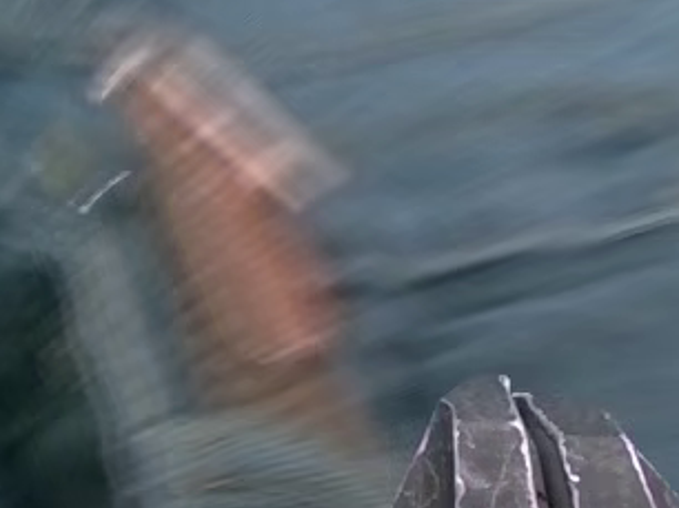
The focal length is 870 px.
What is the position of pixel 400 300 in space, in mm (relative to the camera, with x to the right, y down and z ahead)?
(13, 9, 174)

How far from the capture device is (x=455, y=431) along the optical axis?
0.078 m

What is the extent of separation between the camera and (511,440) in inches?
3.01

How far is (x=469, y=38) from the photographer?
21.5 cm

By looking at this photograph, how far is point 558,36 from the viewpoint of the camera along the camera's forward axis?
22.0 centimetres

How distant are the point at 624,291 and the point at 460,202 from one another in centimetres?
4.0

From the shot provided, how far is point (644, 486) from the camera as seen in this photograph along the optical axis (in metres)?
0.070

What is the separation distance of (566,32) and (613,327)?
87mm

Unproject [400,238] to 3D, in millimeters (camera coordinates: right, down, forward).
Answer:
(13, -3, 182)

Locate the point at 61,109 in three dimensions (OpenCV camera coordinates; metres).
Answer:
(-0.058, -0.030, 0.196)

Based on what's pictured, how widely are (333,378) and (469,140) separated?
6.8cm

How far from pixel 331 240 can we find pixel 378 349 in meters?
0.027

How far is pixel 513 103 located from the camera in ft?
0.672

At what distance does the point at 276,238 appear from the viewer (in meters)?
0.182

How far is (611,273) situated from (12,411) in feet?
0.390

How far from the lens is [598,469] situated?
0.237 ft

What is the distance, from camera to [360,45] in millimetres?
212
